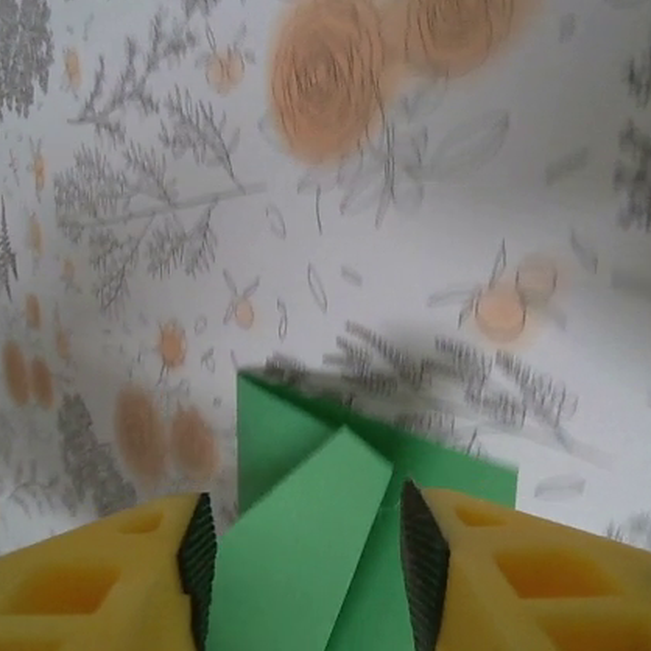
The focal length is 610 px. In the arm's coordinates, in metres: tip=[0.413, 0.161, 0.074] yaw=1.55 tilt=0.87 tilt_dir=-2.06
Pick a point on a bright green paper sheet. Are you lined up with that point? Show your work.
Bright green paper sheet: at (309, 583)
Going straight down, the gripper lands at: (504, 426)
Offset right in the image ≈ -0.045 m
Offset up in the image ≈ -0.049 m
Image right, in the arm's axes = (cos(yaw), sin(yaw)) = (cos(1.55), sin(1.55)) = (0.021, 1.000)
Image up, in the arm's axes = (-sin(yaw), cos(yaw)) = (-1.000, 0.021)
Move = offset right × image right + offset up × image up = -0.045 × (0.021, 1.000) + (-0.049) × (-1.000, 0.021) = (0.048, -0.046) m
New position = tip + move = (0.413, 0.161) + (0.048, -0.046) = (0.461, 0.115) m
Distance to move = √(0.048² + (-0.046)²) = 0.066 m
Lined up (within 0.02 m)? 0.066 ≥ 0.02, so no
